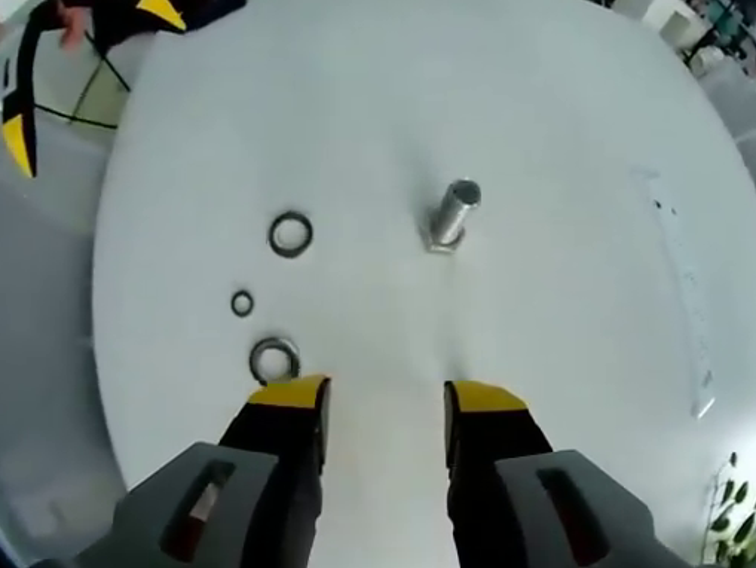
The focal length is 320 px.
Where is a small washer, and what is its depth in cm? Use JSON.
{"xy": [241, 305], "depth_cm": 20.1}
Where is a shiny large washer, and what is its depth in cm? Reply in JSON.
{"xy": [274, 362], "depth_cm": 19.0}
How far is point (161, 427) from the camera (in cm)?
16.7
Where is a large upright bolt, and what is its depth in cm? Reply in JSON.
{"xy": [452, 214], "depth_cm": 17.2}
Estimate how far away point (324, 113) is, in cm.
25.5
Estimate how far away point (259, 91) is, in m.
0.263
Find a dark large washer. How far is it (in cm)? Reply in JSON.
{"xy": [288, 232], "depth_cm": 21.9}
